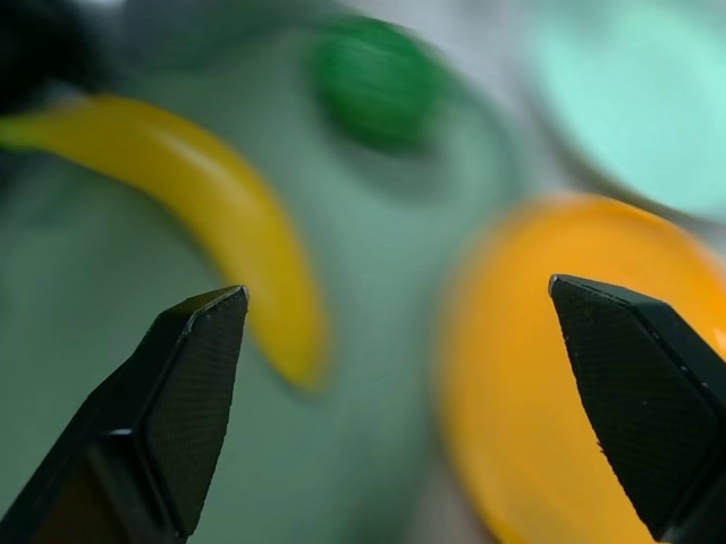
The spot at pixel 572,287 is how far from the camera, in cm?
9.3 centimetres.
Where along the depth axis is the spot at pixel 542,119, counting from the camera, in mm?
264 millimetres.
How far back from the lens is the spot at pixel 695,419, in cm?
6.0 centimetres.
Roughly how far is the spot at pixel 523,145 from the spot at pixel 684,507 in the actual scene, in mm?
226 millimetres.
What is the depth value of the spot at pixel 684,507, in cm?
6.3 centimetres.
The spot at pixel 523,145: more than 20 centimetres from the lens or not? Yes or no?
Yes.
